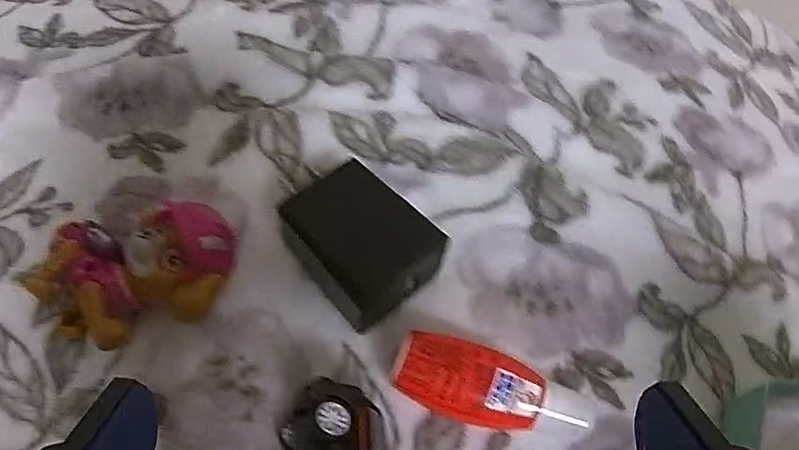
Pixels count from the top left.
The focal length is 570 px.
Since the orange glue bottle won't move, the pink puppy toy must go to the right in the image to meet it.
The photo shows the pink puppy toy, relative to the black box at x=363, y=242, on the left.
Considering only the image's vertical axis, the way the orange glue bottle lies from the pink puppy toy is down.
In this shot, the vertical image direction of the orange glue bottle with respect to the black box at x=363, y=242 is down.
